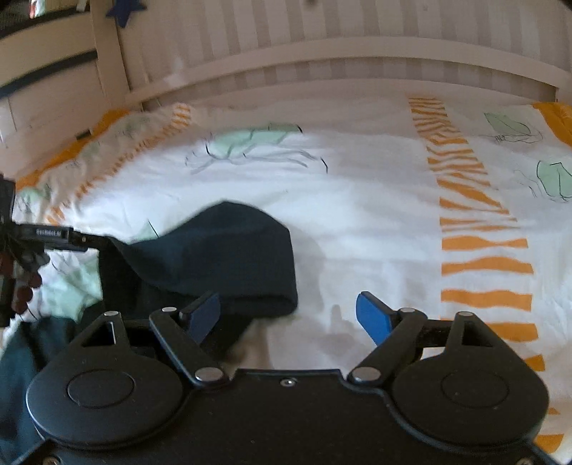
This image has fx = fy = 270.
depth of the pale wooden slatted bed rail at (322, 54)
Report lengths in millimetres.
Roughly 660 millimetres.
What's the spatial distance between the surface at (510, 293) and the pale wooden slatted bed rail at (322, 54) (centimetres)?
Roughly 77.9 centimetres.
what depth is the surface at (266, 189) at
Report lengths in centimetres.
Roughly 33.3 centimetres.
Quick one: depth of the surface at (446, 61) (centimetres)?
Roughly 55.0 centimetres.
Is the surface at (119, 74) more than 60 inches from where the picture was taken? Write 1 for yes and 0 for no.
0
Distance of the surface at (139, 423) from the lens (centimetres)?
Roughly 3.6 centimetres.
